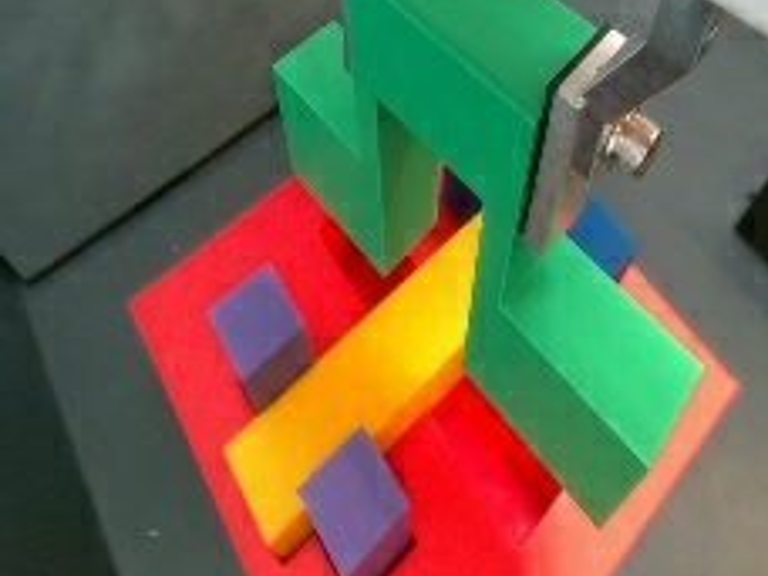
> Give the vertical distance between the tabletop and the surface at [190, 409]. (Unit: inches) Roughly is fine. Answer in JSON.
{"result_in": 2}
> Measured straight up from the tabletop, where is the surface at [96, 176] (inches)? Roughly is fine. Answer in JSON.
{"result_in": 1}
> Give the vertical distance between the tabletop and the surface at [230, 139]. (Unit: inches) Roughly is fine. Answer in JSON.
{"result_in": 0}
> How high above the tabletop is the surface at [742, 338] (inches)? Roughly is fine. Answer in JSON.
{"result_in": 0}
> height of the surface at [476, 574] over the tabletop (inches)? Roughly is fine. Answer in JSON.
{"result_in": 2}
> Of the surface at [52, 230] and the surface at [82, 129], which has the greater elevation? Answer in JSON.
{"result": "surface at [82, 129]"}
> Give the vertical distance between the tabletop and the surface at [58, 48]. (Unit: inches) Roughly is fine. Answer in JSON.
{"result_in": 3}
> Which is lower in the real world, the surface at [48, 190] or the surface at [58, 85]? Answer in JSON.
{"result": "surface at [48, 190]"}
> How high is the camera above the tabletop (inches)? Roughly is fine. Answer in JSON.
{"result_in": 12}
